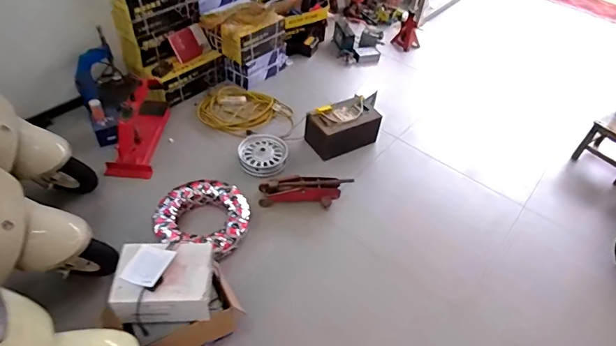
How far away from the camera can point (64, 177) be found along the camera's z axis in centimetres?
218.3

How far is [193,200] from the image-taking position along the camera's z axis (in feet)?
7.033

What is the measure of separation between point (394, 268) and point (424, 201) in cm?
43.8

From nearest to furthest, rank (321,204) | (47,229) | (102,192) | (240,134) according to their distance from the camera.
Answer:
(47,229), (321,204), (102,192), (240,134)

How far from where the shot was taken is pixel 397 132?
8.796 feet

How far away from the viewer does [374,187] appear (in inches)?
99.39

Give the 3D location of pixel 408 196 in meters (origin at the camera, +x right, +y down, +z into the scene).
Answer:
(0.605, 0.141, 2.484)

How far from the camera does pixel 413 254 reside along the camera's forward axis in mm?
2408

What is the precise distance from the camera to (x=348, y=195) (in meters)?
2.520

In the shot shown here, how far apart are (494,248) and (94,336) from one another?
1902 millimetres

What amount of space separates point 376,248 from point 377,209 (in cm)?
23.5

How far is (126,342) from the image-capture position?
1321 mm

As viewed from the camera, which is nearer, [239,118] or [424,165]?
[424,165]

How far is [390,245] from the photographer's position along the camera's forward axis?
8.067ft

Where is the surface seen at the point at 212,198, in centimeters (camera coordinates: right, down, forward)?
(-50.0, 13.4, 215.9)

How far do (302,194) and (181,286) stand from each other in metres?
0.901

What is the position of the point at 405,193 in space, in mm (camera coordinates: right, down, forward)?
(590, 125, 2493)

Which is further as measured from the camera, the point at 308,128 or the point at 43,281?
the point at 308,128

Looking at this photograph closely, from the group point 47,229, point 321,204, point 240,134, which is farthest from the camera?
point 240,134

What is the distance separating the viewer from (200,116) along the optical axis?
276.3 cm

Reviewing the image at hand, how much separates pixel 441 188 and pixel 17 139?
2228 mm

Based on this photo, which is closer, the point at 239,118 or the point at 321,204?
the point at 321,204

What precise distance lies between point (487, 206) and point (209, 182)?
1526 mm
